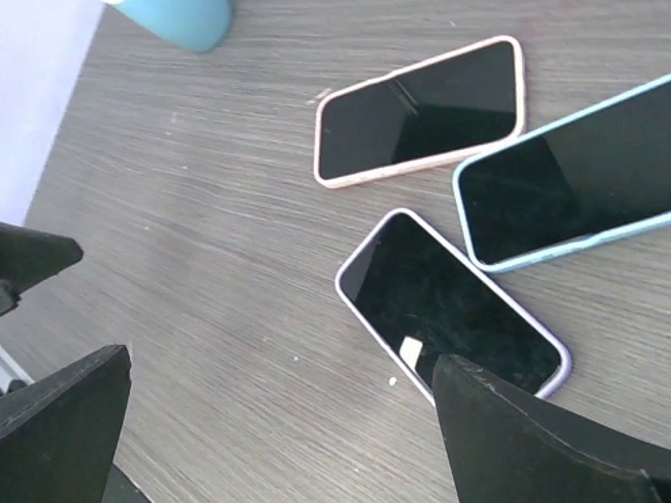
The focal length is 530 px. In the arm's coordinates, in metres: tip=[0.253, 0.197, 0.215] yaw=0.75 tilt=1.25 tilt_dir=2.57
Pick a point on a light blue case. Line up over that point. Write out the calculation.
Light blue case: at (544, 254)
Spot straight below the gripper: (493, 413)
Offset right in the image ≈ 0.041 m
Offset up in the image ≈ 0.084 m
Image right, in the arm's axes = (cos(yaw), sin(yaw)) = (cos(0.75), sin(0.75)) = (0.732, 0.682)
Image up, in the arm's axes = (-sin(yaw), cos(yaw)) = (-0.682, 0.732)
Move = offset right × image right + offset up × image up = 0.041 × (0.732, 0.682) + 0.084 × (-0.682, 0.732) = (-0.027, 0.089) m
Target = tip + move = (0.253, 0.197) + (-0.027, 0.089) = (0.226, 0.286) m
Distance to move = √((-0.027)² + 0.089²) = 0.093 m
Lined up before the move (within 0.02 m)? 0.093 ≥ 0.02, so no
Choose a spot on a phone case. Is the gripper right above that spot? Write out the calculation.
Phone case: at (447, 158)
Spot straight below the gripper: (493, 413)
Offset right in the image ≈ -0.007 m
Offset up in the image ≈ 0.161 m
Image right, in the arm's axes = (cos(yaw), sin(yaw)) = (cos(0.75), sin(0.75)) = (0.732, 0.682)
Image up, in the arm's axes = (-sin(yaw), cos(yaw)) = (-0.682, 0.732)
Move = offset right × image right + offset up × image up = -0.007 × (0.732, 0.682) + 0.161 × (-0.682, 0.732) = (-0.115, 0.113) m
Target = tip + move = (0.253, 0.197) + (-0.115, 0.113) = (0.138, 0.310) m
Distance to move = √((-0.115)² + 0.113²) = 0.161 m
Lined up (within 0.02 m)? 0.161 ≥ 0.02, so no
